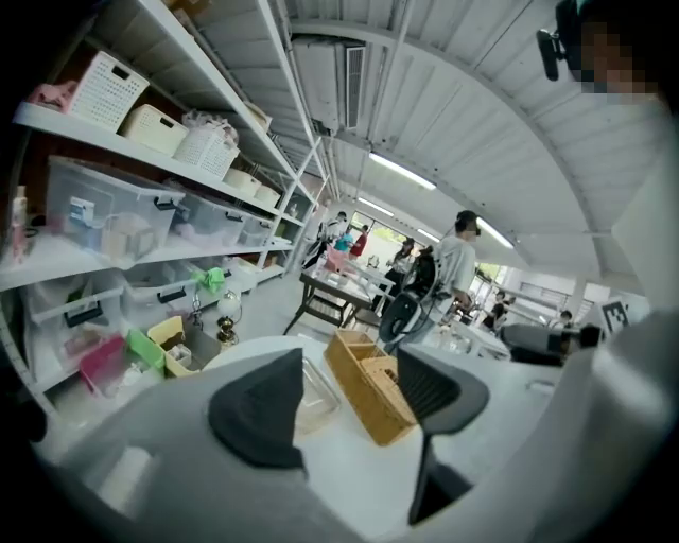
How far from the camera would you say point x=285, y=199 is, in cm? Close to 160 centimeters.
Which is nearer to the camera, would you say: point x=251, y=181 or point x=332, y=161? The nearer one is point x=251, y=181.
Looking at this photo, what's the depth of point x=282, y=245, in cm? Its depth is about 215 centimeters.
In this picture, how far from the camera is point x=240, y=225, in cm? That's 106 centimeters.
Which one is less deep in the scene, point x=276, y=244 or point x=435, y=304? Point x=435, y=304 is closest.
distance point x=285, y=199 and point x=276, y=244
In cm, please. Estimated: 63 centimeters.
